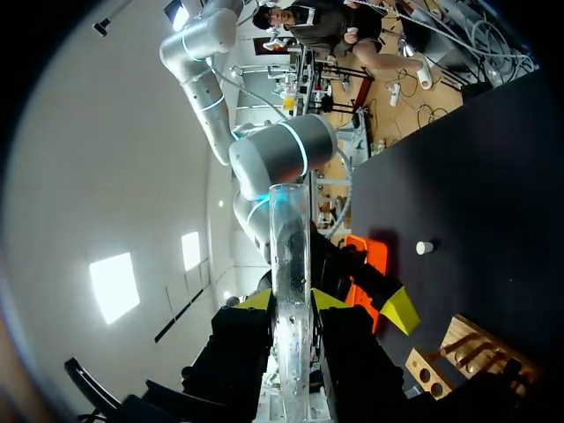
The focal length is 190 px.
The range from the camera to the tube at (291, 265) is 9.4 centimetres.
The tube at (291, 265) and pixel (194, 256) sit about 345.8 centimetres from each other.
Measured point to point, pixel (398, 175) and pixel (375, 329) are 40.5 centimetres apart.
Weighing pixel (403, 130) against pixel (375, 329) for camera distance, the nearer is pixel (375, 329).
Comparing how far pixel (194, 256) and pixel (253, 200) are from the camera, the farther is pixel (194, 256).
